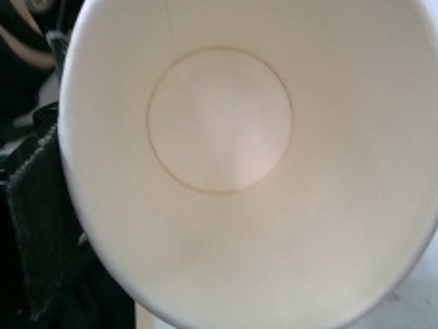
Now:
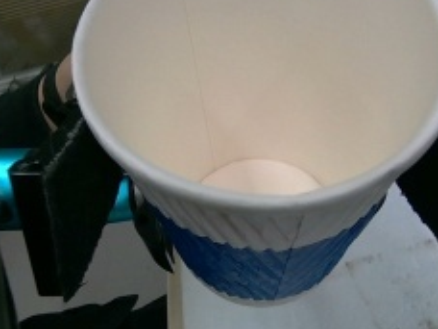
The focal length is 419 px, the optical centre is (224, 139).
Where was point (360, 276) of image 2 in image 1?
hidden
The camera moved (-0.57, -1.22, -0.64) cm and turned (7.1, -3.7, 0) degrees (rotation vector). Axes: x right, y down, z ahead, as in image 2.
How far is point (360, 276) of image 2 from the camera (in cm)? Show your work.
In image 1: hidden, so can't triangulate
Depth by eye ~ 33.2 cm
